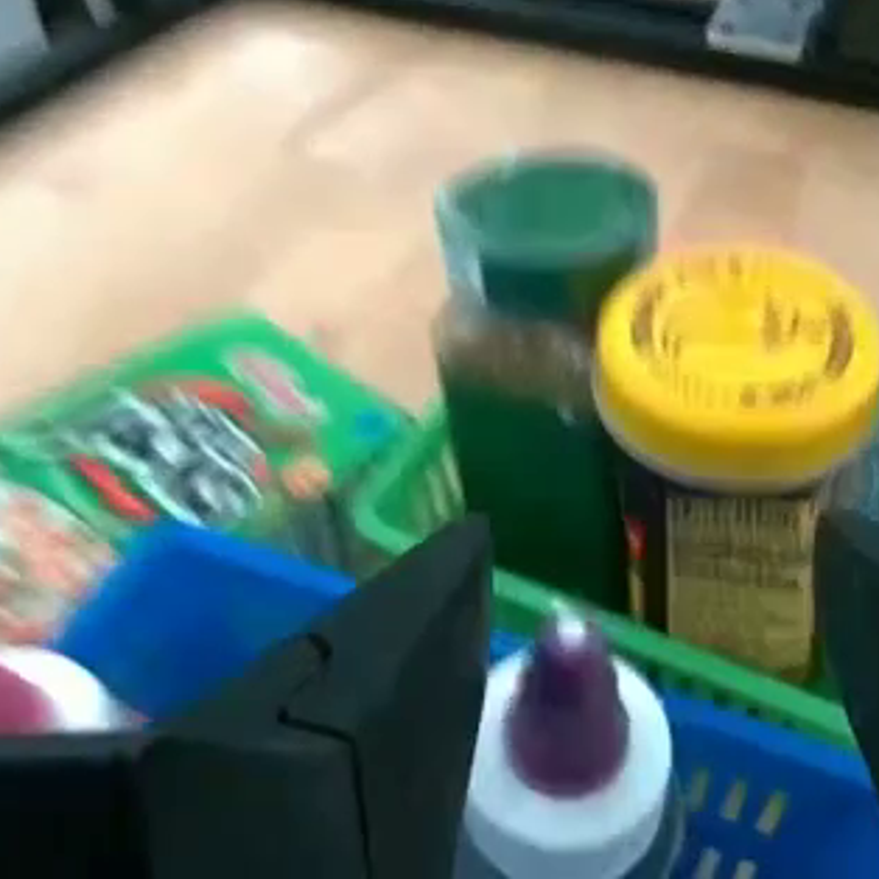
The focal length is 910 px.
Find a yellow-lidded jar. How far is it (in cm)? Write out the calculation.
Position in the image: (740, 443)
Endpoints: (604, 416), (829, 474)
Span in the image = √((829 − 604)² + (474 − 416)²) = 232 px
Real span ≈ 3.7 cm
Distance = focal length × real span ÷ span in the image = 910 × 3.7 ÷ 232 = 14.5 cm
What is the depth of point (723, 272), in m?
0.159
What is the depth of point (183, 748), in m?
0.038
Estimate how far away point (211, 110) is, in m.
0.430
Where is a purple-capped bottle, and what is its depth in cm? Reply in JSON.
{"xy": [564, 723], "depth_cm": 10.1}
